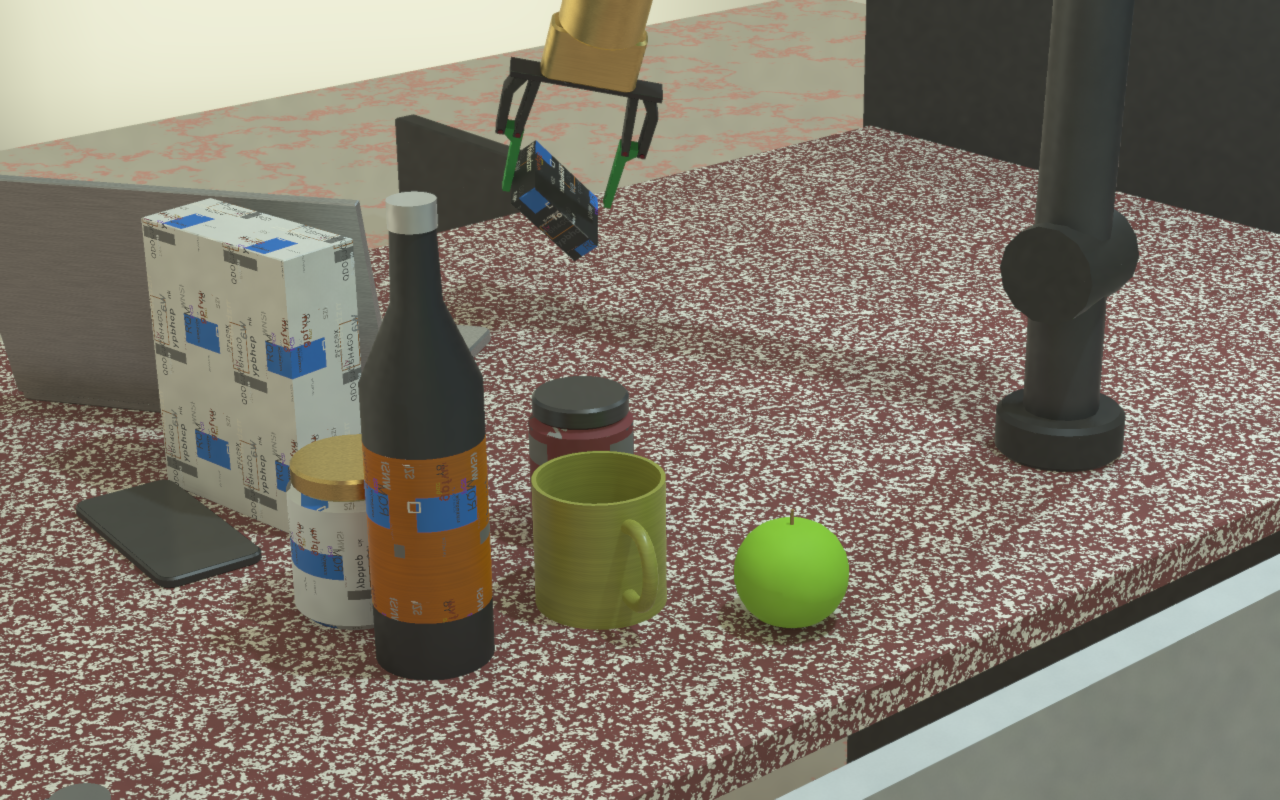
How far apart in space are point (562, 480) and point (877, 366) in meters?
0.471

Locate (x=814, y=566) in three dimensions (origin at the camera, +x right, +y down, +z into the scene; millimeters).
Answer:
(111, 105, 1393)

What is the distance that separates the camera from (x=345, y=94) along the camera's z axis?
6.404 metres

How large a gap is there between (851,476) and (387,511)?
445 millimetres

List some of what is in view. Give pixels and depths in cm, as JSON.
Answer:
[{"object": "bottle", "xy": [425, 468], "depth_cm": 131.7}]

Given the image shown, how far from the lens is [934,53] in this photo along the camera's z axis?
97.73 inches

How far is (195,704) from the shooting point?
134.7cm

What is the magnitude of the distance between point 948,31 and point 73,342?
1.120 metres

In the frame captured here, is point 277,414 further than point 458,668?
Yes

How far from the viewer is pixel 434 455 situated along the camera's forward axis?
1.315m

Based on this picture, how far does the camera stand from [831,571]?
139.8cm

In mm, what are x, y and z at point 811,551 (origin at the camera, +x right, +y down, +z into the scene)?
(109, 96, 1395)

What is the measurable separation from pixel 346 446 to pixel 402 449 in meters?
0.142

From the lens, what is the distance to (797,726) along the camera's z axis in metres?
1.323

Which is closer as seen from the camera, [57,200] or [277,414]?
[277,414]

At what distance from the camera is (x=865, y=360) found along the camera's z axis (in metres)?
1.876

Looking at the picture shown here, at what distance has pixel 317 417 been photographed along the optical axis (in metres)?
1.541

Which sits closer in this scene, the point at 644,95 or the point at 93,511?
the point at 93,511
